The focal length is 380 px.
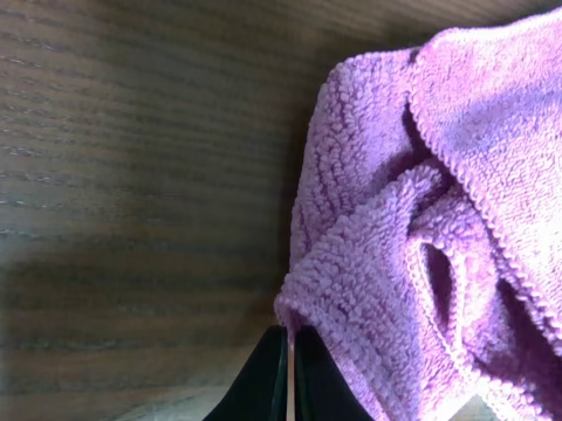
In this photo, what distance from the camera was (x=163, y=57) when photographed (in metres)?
0.09

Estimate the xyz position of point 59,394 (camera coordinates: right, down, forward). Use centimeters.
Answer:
(-5.1, 4.3, 8.8)

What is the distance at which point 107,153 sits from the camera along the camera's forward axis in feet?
0.29

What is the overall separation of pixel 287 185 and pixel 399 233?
0.114 feet

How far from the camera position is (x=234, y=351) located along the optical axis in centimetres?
10.6

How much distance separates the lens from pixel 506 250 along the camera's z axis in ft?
0.33

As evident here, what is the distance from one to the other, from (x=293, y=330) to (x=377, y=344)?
0.066 feet

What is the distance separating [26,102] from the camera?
0.08 meters

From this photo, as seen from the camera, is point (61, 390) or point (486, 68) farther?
point (486, 68)

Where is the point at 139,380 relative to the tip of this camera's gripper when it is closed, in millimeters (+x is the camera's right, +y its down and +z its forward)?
(-36, 9, 1)

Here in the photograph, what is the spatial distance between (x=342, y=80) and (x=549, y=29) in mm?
99

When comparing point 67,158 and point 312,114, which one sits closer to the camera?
point 67,158

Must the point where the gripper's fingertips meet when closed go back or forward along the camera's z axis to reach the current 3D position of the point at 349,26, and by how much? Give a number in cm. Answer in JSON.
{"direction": "forward", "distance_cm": 2.3}

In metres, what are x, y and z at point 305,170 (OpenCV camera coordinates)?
(0.007, -0.011, 0.104)

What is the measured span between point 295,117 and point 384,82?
27 millimetres

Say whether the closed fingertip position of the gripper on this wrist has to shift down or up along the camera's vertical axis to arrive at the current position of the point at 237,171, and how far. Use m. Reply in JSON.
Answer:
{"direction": "up", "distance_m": 0.045}

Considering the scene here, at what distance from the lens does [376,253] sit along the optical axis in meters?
0.09

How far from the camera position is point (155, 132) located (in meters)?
0.09

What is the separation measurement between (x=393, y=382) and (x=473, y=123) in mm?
78

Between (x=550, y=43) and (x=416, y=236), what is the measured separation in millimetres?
104

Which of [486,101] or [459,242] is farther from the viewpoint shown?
[486,101]

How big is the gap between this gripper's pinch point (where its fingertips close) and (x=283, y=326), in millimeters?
7

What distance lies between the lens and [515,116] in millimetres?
117

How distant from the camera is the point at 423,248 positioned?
0.10 meters

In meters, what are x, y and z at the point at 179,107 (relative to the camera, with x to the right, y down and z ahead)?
(-0.026, -0.026, 0.097)
